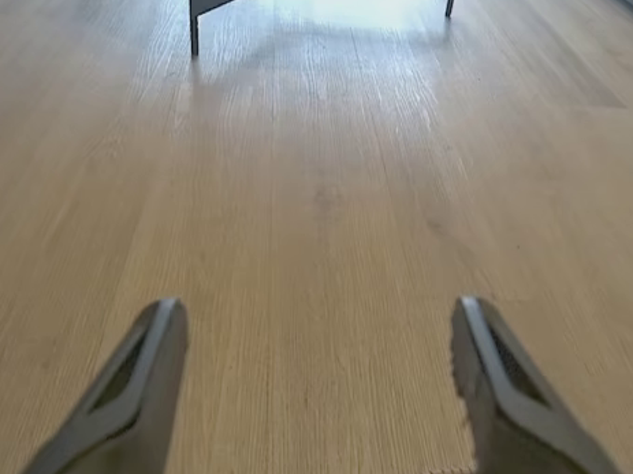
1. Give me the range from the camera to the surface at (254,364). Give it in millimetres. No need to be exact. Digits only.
745
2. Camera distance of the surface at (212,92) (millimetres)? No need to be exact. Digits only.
1269
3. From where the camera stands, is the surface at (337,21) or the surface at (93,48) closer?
surface at (93,48)
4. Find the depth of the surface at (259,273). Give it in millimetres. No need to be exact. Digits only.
868
